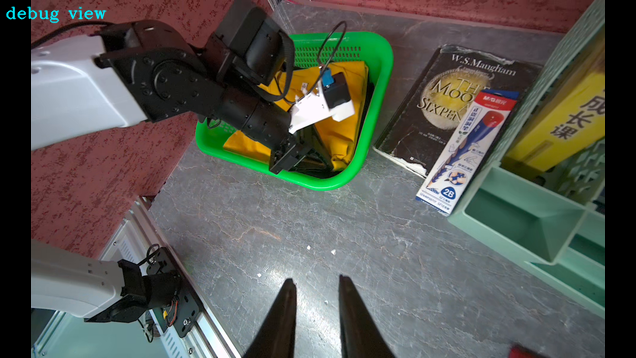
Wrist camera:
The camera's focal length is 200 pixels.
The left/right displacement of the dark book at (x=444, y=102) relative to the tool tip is 0.22 m right.
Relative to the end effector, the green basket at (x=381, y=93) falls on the right.
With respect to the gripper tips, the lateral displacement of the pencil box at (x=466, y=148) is 0.22 m right.
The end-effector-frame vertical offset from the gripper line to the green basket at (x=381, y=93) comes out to 0.06 m up.
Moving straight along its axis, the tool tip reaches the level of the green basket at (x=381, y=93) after 0.28 m.
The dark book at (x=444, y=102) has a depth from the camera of 0.34 m.
